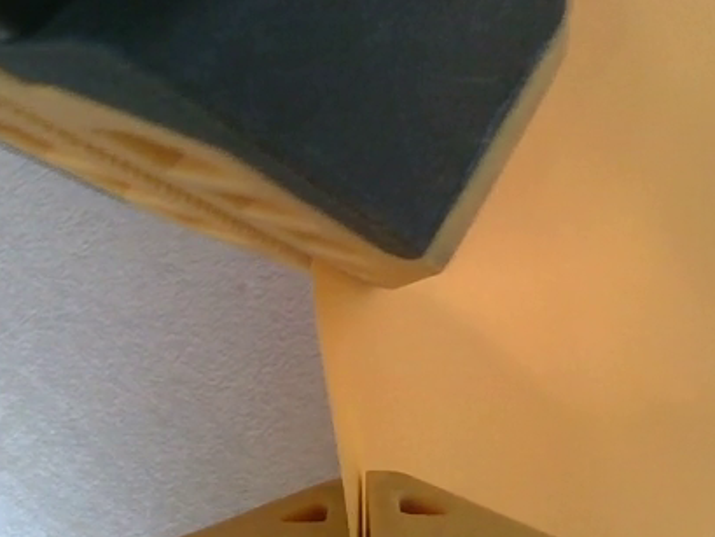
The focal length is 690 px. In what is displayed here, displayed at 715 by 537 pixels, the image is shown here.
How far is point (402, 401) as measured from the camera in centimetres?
12.3

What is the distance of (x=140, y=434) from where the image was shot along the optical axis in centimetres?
12.0

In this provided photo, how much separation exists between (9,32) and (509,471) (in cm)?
11.0

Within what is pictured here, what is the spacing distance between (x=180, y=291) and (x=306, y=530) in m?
0.059

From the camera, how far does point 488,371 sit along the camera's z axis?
125mm

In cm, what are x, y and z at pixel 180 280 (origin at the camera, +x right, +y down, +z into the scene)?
(-3.1, 0.2, 12.2)

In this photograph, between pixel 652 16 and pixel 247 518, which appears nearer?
pixel 247 518

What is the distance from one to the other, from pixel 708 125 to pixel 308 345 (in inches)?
3.51

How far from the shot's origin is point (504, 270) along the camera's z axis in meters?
0.127

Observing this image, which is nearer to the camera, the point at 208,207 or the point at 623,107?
the point at 208,207

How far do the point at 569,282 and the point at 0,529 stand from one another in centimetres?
10.9

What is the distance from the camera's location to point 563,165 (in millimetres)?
130

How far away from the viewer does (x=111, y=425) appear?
119 mm

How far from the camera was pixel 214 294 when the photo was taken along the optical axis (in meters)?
0.123

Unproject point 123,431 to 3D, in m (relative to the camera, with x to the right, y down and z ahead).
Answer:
(-0.041, 0.028, 0.119)

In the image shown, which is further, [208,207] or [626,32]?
[626,32]

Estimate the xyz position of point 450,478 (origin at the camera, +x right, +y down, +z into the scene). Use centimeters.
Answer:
(1.6, 3.7, 12.2)

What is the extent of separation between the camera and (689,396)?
12.9 cm

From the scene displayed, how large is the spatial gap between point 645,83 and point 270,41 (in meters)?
0.113

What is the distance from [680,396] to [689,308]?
0.017 metres

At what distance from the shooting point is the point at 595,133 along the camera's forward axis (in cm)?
13.2
